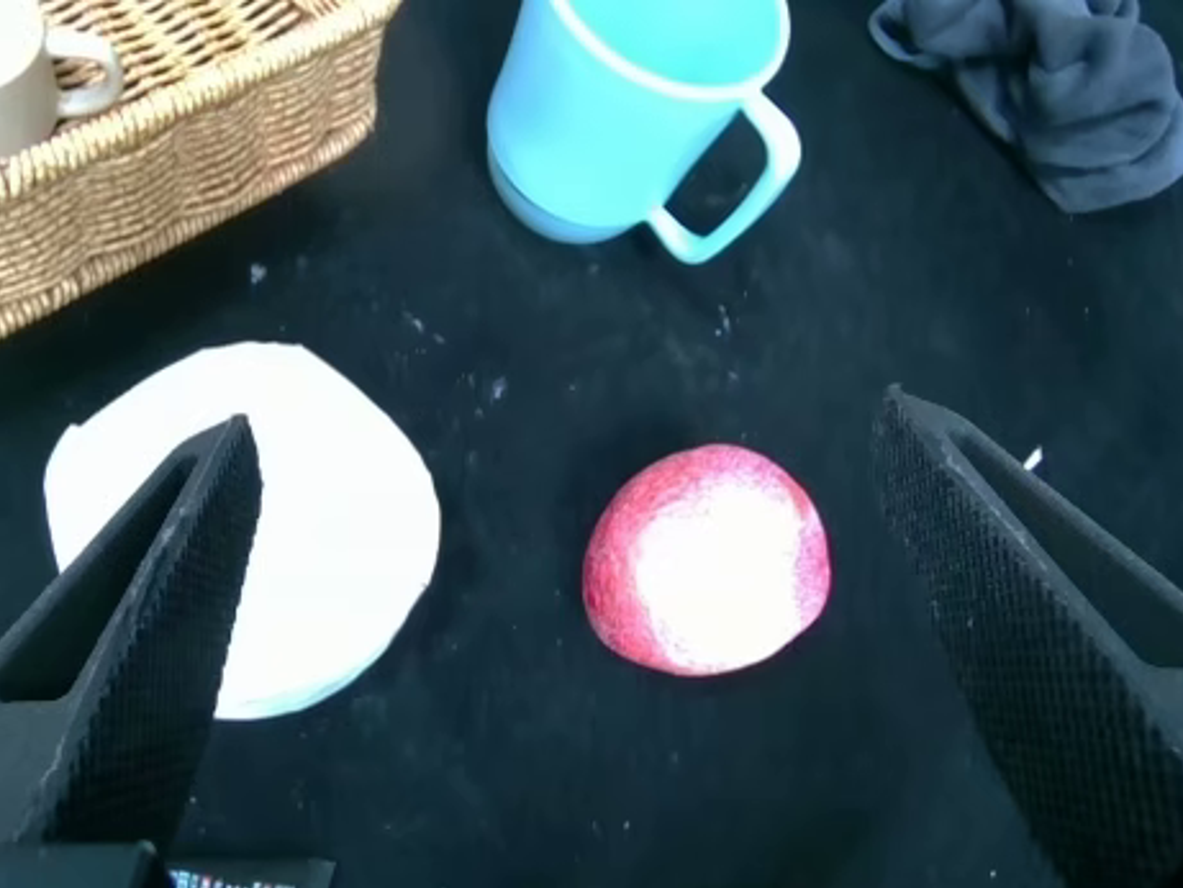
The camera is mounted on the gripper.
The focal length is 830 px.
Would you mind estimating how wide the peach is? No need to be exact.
7 cm
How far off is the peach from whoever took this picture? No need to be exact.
23 cm
